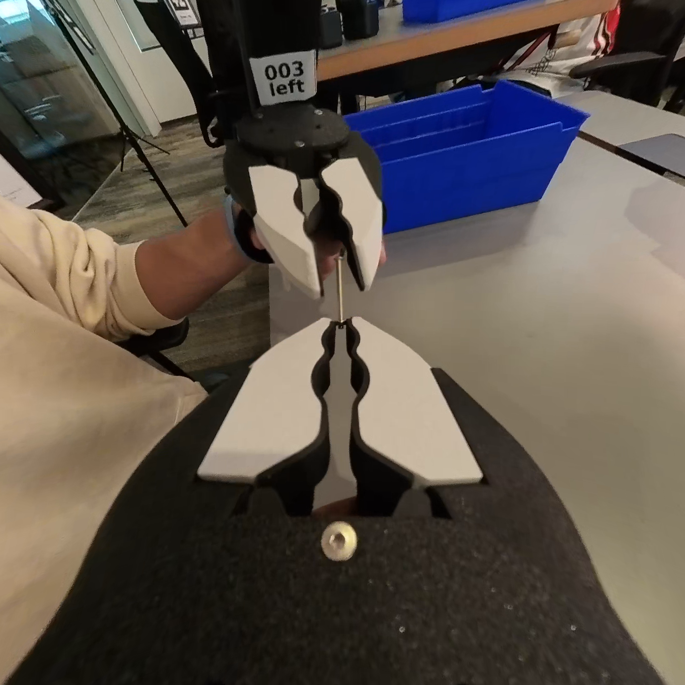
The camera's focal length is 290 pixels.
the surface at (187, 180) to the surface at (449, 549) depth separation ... 267.5 centimetres
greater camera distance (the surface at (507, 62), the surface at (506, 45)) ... the surface at (507, 62)
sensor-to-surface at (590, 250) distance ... 34.4 centimetres
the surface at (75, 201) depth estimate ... 279.7 centimetres
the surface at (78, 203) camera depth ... 278.4 centimetres
